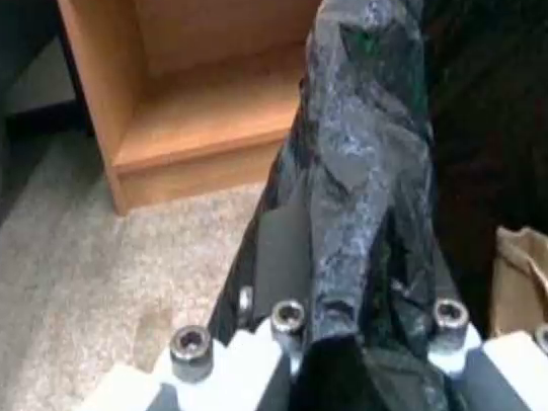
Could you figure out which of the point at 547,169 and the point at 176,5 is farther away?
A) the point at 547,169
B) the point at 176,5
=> B
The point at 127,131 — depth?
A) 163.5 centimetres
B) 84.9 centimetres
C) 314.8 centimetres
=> B
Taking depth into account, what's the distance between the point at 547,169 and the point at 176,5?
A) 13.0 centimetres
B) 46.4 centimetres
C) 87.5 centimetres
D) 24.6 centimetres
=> C
